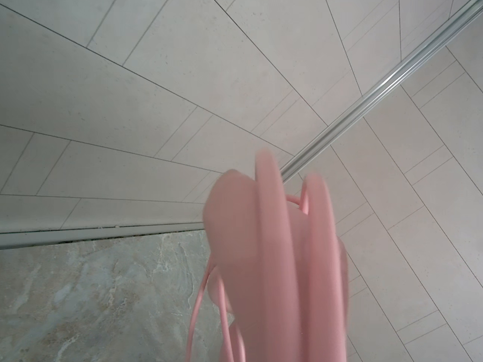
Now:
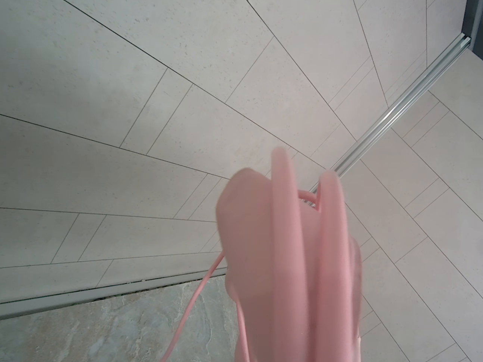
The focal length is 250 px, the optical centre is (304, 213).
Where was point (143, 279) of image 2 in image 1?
[117, 225]
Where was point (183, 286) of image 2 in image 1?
[163, 237]
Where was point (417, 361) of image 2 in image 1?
[399, 325]
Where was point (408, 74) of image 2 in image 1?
[429, 22]
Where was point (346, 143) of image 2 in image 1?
[351, 96]
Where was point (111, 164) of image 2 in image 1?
[75, 71]
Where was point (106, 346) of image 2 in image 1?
[74, 293]
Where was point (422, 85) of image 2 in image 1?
[440, 38]
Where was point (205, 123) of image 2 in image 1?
[199, 35]
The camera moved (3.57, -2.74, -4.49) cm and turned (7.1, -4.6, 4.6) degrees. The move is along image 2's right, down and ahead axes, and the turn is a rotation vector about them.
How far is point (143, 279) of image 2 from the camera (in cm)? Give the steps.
In image 1: (117, 225)
Lens distortion: small, but non-square pixels can throw off triangulation
Depth by eye ≈ 63.2 cm
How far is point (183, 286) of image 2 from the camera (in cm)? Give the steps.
In image 1: (163, 237)
Lens distortion: small, but non-square pixels can throw off triangulation
Depth by eye ≈ 68.9 cm
